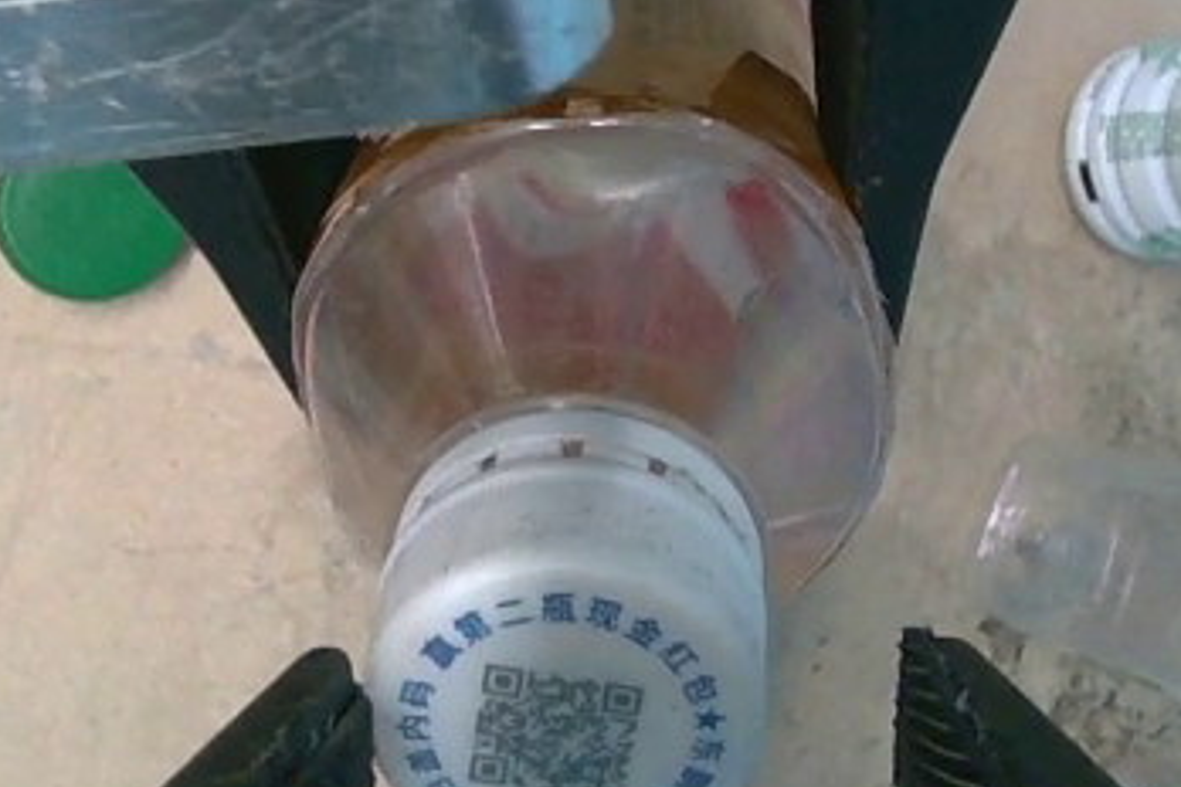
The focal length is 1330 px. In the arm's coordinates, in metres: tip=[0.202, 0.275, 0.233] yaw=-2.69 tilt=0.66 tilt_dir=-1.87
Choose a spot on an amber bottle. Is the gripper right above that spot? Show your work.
Amber bottle: pixel (585, 303)
Going straight down, the gripper lands at: (603, 689)
Error right in the image ~ 0.011 m
Error up in the image ~ 0.028 m
Image right, in the arm's axes = (cos(yaw), sin(yaw)) = (cos(-2.69), sin(-2.69)) = (-0.900, -0.436)
Image up, in the arm's axes = (-sin(yaw), cos(yaw)) = (0.436, -0.900)
Move = error right * image right + error up * image up = 0.011 * (-0.900, -0.436) + 0.028 * (0.436, -0.900) = (0.002, -0.030) m
Target = tip + move = (0.202, 0.275) + (0.002, -0.030) = (0.204, 0.245) m
Length of the move = sqrt(0.002**2 + (-0.030)**2) = 0.030 m
Lined up (within 0.02 m)? 0.030 >= 0.02, so no
